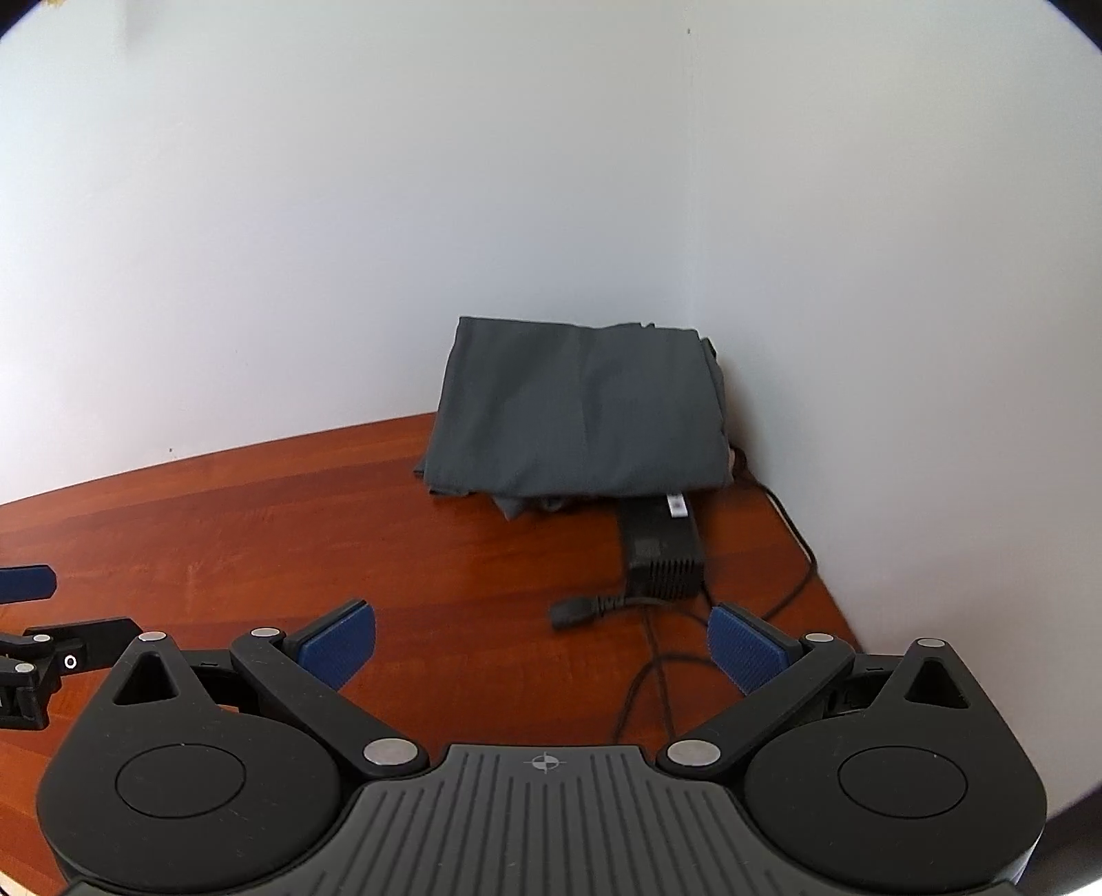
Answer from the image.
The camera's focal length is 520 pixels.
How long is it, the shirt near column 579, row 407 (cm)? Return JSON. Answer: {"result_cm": 26.6}
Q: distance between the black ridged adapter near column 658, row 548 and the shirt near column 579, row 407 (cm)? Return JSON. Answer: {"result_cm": 14.2}
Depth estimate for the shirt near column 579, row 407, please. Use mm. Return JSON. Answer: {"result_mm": 446}
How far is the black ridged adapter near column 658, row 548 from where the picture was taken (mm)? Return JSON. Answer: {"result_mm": 389}
